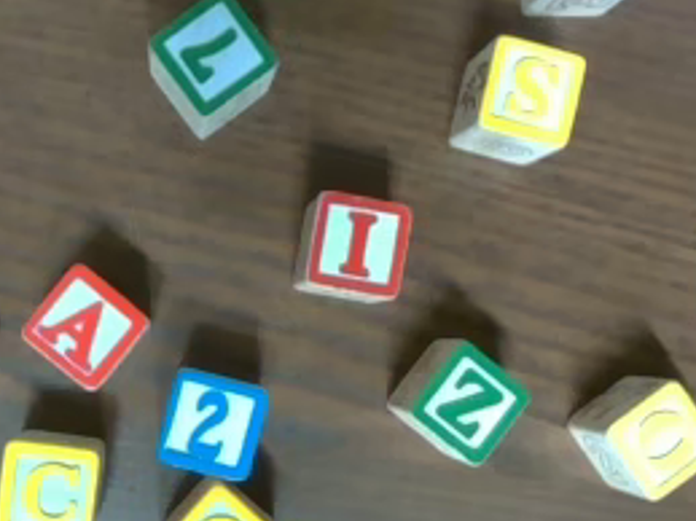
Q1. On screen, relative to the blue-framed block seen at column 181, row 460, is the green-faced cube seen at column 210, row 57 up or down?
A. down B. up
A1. B

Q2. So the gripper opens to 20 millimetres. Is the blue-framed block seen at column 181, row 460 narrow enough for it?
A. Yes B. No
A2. B

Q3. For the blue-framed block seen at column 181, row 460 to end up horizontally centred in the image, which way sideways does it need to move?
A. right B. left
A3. A

